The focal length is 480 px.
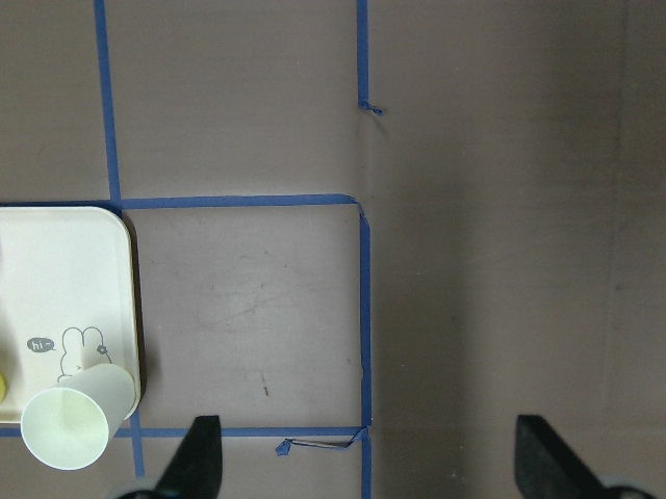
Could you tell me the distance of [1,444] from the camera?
0.511 metres

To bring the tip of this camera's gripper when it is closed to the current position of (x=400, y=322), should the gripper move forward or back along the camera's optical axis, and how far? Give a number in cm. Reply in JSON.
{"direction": "forward", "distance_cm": 31.9}

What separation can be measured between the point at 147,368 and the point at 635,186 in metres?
0.510

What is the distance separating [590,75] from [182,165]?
1.270 feet

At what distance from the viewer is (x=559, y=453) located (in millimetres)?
122

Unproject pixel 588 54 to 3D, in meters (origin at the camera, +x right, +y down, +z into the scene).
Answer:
(0.229, -0.179, 0.437)

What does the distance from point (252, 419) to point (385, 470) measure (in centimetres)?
14.9

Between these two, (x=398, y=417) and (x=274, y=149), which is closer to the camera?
(x=274, y=149)

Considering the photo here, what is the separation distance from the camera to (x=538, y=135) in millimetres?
449

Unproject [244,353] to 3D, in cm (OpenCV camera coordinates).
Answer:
(-9.3, 10.4, 48.8)

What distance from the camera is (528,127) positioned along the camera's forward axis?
0.448m

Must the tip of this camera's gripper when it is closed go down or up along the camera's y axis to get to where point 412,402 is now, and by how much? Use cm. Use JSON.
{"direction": "down", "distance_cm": 9.7}

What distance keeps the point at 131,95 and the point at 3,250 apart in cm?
20.1

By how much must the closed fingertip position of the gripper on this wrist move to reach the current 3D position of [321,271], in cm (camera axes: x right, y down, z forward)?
(-2.7, -3.7, 31.3)

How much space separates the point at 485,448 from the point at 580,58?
0.390m

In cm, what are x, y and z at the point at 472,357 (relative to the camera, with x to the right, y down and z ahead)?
(13.7, 10.6, 48.3)

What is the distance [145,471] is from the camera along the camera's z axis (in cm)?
51.1

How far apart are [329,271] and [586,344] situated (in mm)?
265

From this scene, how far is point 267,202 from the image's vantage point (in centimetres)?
46.4

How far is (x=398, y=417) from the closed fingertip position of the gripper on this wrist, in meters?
0.357

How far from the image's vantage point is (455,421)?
19.46 inches

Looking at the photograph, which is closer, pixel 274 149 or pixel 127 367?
pixel 274 149

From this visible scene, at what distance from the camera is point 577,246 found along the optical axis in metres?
0.464

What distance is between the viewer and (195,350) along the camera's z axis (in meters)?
0.489
